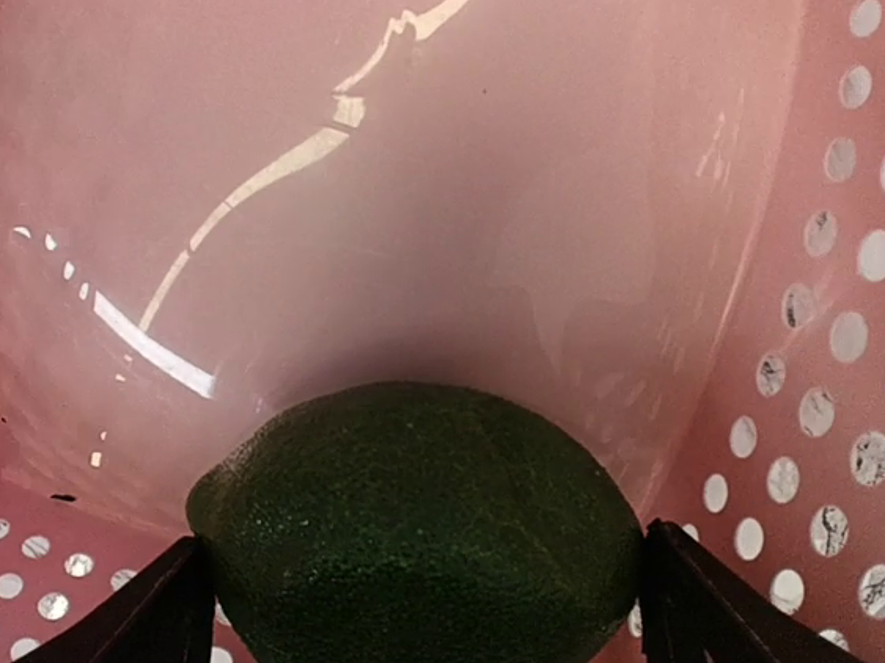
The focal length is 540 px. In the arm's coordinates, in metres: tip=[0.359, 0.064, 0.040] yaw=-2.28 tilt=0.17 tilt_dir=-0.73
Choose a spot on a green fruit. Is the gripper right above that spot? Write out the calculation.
Green fruit: at (403, 528)
Spot straight below the gripper: (420, 487)
Error right in the image: about -0.002 m
Error up in the image: about 0.026 m, after correcting for the viewing angle (in raw pixels, the point is below the landing spot)
Image right, in the arm's axes = (cos(yaw), sin(yaw)) = (cos(-2.28), sin(-2.28)) = (-0.651, -0.759)
Image up, in the arm's axes = (-sin(yaw), cos(yaw)) = (0.759, -0.651)
Move = error right * image right + error up * image up = -0.002 * (-0.651, -0.759) + 0.026 * (0.759, -0.651) = (0.021, -0.015) m
New position = tip + move = (0.359, 0.064) + (0.021, -0.015) = (0.380, 0.049) m
Length of the move = sqrt(0.021^2 + (-0.015)^2) = 0.026 m
Lined up (within 0.02 m)? 0.026 >= 0.02, so no
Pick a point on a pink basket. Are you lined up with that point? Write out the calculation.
Pink basket: at (577, 170)
Spot straight below the gripper: (420, 487)
Error right in the image: about 0.030 m
Error up in the image: about 0.071 m
Image right, in the arm's axes = (cos(yaw), sin(yaw)) = (cos(-2.28), sin(-2.28)) = (-0.651, -0.759)
Image up, in the arm's axes = (-sin(yaw), cos(yaw)) = (0.759, -0.651)
Move = error right * image right + error up * image up = 0.030 * (-0.651, -0.759) + 0.071 * (0.759, -0.651) = (0.034, -0.069) m
New position = tip + move = (0.359, 0.064) + (0.034, -0.069) = (0.393, -0.005) m
Length of the move = sqrt(0.034^2 + (-0.069)^2) = 0.077 m
Lined up (within 0.02 m)? 0.077 >= 0.02, so no
